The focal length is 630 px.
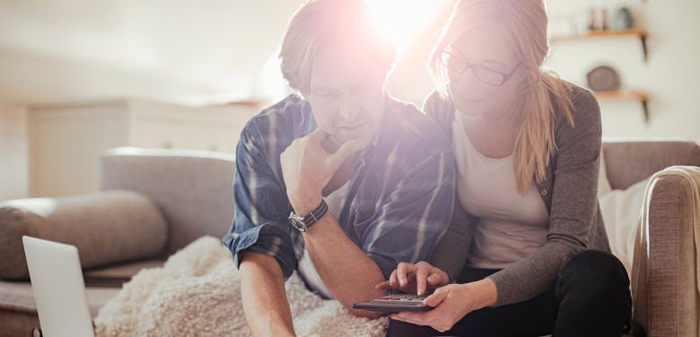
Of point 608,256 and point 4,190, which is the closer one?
point 608,256

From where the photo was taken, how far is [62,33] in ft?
8.70

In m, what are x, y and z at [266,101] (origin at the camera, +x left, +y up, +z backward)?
(0.48, 0.39, -3.61)

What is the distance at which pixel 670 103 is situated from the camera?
3830 millimetres

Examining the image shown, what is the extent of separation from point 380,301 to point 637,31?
351 cm

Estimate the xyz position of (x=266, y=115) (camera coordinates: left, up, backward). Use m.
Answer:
(0.15, 0.10, -1.17)

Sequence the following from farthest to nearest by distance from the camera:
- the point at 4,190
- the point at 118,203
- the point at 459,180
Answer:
the point at 4,190
the point at 118,203
the point at 459,180

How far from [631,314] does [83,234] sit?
4.36ft

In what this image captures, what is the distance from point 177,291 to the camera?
1150 mm

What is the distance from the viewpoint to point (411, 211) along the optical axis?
3.50 ft

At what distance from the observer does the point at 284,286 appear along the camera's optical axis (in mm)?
1149

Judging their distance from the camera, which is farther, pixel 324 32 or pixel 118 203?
pixel 118 203

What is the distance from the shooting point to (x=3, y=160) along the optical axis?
8.50 feet

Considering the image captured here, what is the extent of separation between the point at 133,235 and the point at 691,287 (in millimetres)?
1412

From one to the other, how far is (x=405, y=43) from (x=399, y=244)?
7.42ft

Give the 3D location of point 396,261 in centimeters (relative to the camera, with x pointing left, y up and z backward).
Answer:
(-8, -16, -106)

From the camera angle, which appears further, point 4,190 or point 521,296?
point 4,190

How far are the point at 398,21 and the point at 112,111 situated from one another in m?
1.49

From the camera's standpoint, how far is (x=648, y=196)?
1.04m

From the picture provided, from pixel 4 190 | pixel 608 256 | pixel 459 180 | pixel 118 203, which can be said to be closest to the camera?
pixel 608 256

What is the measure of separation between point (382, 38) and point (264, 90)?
2.69 meters

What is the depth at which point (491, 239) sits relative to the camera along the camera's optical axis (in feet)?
3.91

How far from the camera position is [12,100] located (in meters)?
2.57
